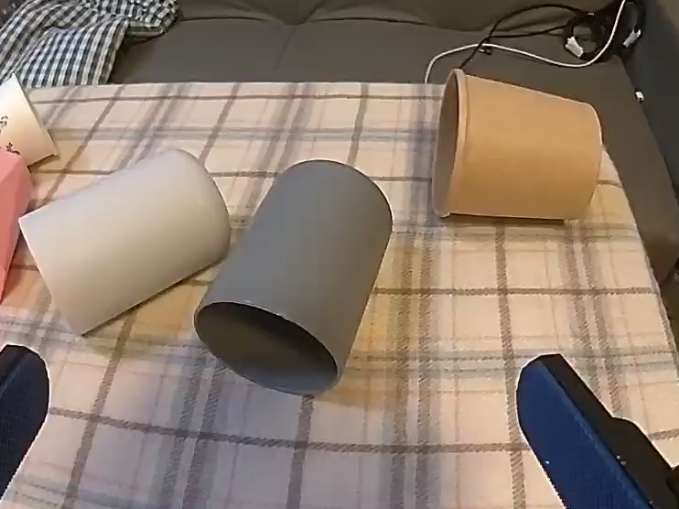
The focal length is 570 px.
If the arm picks up objects in order from the left of the image to the right, which does it grab first, the tan cup at (x=516, y=151) or the grey cylindrical cup at (x=283, y=308)? -> the grey cylindrical cup
If your gaze crosses the photo side to side and lands on the grey cylindrical cup at (x=283, y=308) earlier than the tan cup at (x=516, y=151), which edge is it heading toward, right or left? -> right
